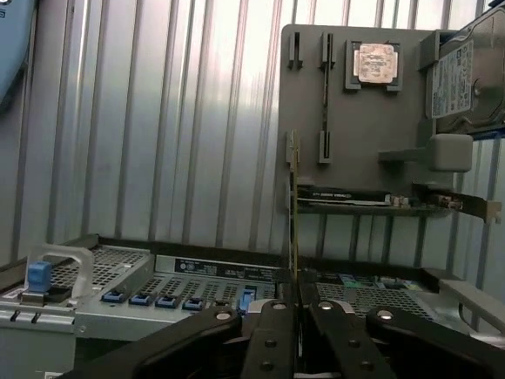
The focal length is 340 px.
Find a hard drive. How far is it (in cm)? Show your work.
Location: (484, 77)
Edge pixels: (481, 132), (488, 11)
Span in pixels = √((488 − 481)² + (132 − 11)²) = 121 px
Real span ≈ 10.1 cm
Distance from the camera = focal length × real span / span in pixels = 340 × 10.1 / 121 = 28.4 cm
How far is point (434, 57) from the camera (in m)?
0.36
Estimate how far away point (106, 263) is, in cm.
33.5
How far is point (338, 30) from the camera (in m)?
0.39
